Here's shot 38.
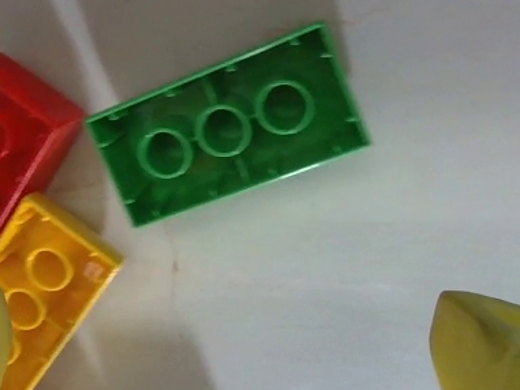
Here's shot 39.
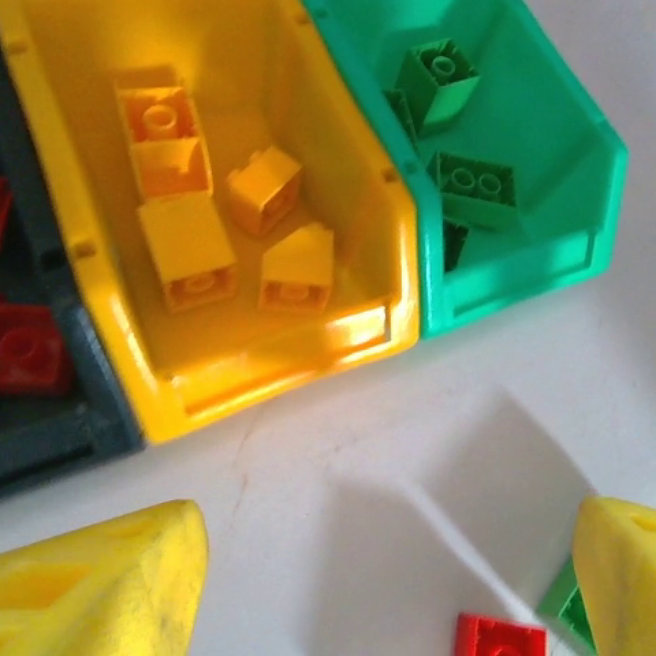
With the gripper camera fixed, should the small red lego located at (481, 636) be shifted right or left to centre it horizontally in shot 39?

Left

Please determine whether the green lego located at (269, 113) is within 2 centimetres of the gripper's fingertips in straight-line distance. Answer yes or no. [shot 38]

No

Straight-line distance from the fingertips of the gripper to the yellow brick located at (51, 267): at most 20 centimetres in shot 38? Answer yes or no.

Yes

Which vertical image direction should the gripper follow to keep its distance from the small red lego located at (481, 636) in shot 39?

Up

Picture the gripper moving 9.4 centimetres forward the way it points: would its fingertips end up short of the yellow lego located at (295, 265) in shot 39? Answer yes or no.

Yes

